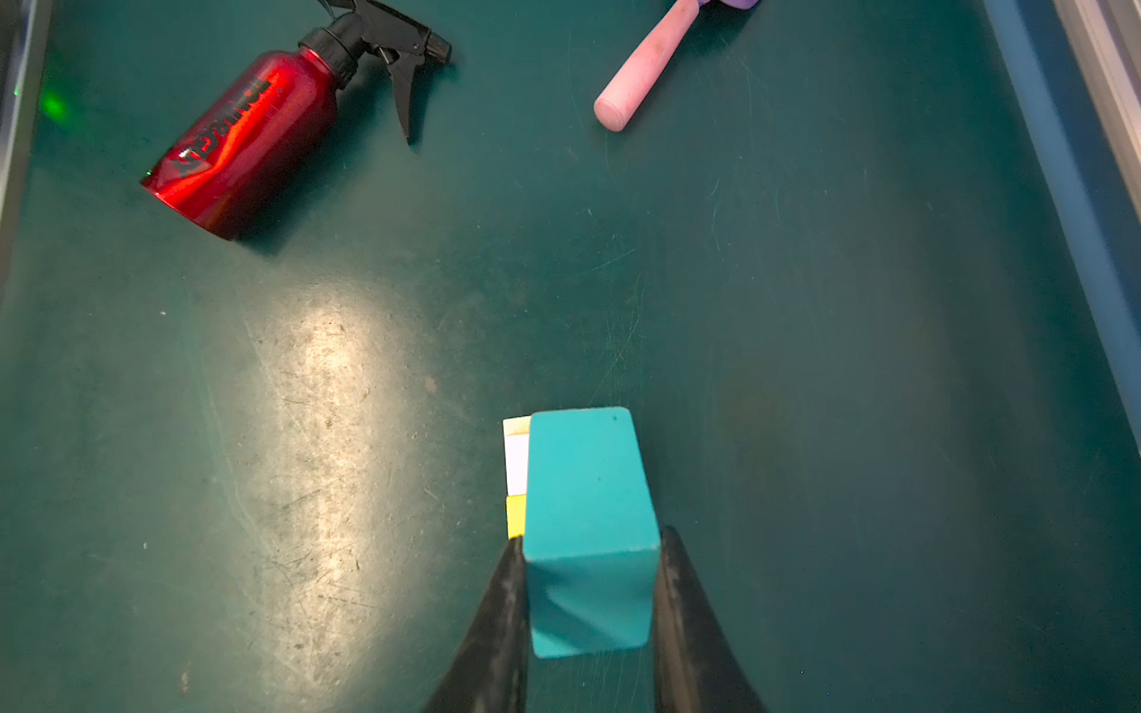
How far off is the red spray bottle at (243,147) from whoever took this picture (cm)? approximately 23 centimeters
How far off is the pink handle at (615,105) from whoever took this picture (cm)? approximately 27 centimeters
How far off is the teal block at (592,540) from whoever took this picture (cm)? approximately 8 centimeters
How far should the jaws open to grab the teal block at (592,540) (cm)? approximately 3 centimeters
